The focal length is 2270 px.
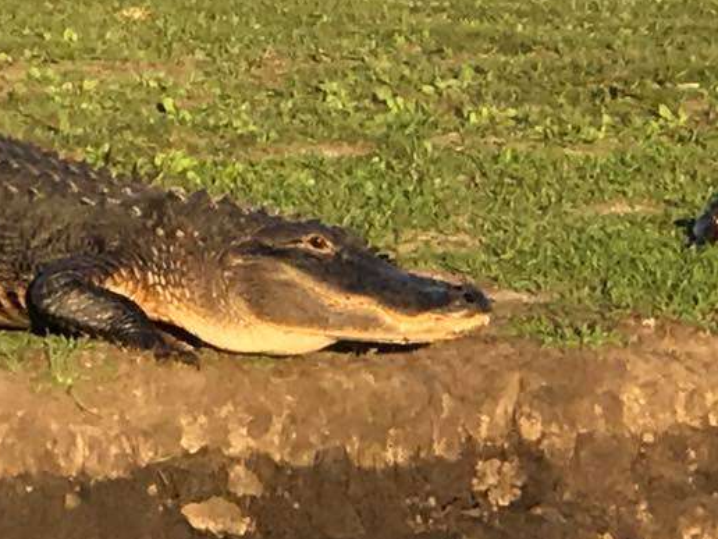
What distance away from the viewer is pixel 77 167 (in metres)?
8.81

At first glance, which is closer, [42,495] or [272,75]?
[42,495]

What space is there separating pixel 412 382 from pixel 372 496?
0.47 m

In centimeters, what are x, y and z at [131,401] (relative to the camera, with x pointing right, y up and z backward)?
(-78, -45, -784)

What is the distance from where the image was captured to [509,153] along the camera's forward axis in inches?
448

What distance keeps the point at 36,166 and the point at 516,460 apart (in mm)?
2242

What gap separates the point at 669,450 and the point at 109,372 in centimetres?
199

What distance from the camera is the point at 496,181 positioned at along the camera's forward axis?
10.8m

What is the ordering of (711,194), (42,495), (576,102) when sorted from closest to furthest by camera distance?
(42,495), (711,194), (576,102)

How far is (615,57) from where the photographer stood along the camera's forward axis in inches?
559

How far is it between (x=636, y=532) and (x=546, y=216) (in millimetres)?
2582

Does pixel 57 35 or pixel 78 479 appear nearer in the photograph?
pixel 78 479

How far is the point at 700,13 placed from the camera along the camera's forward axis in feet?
52.7

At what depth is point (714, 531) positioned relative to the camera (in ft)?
25.8

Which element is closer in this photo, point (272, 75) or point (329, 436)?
point (329, 436)

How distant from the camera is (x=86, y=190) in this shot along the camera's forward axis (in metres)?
8.60

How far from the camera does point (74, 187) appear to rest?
8.61m

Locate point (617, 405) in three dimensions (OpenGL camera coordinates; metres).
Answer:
(0.91, -0.48, -8.10)

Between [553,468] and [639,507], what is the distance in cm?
32

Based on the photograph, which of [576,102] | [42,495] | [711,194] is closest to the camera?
[42,495]

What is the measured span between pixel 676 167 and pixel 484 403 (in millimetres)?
3603

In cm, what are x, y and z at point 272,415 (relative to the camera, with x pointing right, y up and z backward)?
(-30, -51, -790)

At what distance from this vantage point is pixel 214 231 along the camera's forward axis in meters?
8.22
